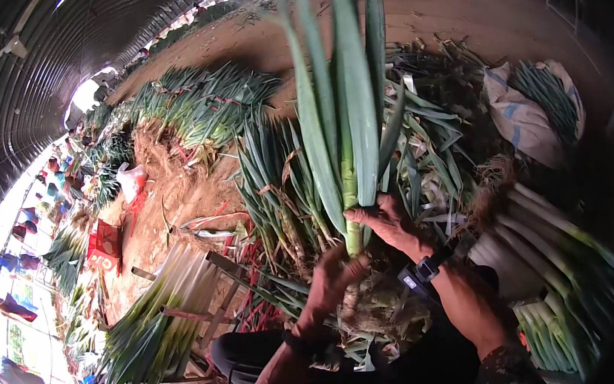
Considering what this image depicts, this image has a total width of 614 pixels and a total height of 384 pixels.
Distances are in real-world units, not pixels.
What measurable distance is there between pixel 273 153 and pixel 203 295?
0.702m

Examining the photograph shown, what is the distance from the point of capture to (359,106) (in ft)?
1.048

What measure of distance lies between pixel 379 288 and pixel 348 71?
0.631 meters

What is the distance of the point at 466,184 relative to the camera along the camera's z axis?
2.621ft

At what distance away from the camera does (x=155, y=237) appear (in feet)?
4.528

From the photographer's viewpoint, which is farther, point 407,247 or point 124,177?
point 124,177

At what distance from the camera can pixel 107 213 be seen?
1.873 meters

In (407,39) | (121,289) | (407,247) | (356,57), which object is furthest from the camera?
(407,39)

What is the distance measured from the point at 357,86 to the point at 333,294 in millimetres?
338

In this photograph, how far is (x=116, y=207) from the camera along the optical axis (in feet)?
6.064

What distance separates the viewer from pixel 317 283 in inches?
15.60

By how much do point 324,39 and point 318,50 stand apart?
26mm

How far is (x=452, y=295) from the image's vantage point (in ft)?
0.891

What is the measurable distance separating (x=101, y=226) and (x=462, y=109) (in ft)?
8.909

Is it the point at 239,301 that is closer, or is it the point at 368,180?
the point at 368,180

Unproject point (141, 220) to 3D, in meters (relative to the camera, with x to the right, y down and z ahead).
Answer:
(-1.326, 0.248, 1.515)

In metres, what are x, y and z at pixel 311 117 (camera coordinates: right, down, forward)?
(0.008, -0.114, 0.341)

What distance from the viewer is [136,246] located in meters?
1.410

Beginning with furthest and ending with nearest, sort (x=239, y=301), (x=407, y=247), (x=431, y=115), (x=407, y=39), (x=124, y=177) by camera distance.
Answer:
1. (x=407, y=39)
2. (x=124, y=177)
3. (x=239, y=301)
4. (x=431, y=115)
5. (x=407, y=247)

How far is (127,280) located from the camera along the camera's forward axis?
4.059ft

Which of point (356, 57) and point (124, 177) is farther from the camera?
point (124, 177)

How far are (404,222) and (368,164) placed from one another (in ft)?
0.356

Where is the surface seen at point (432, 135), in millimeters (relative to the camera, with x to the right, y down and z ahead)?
(488, -209, 781)
